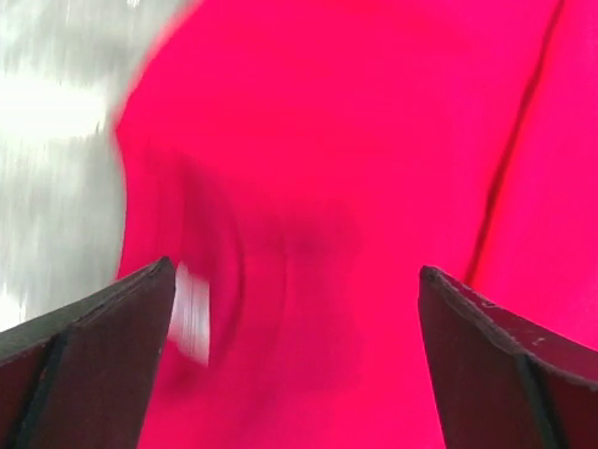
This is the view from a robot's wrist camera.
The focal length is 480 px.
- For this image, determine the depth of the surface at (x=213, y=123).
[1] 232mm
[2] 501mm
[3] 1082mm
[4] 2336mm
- 1
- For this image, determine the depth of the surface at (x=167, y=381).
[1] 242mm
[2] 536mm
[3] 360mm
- 1
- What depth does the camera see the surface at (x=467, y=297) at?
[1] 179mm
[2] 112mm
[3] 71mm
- 2
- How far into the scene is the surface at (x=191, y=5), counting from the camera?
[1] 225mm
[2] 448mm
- 1
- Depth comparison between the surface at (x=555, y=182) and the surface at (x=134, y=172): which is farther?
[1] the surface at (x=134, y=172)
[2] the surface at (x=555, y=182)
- 2
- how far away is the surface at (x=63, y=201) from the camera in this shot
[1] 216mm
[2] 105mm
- 1
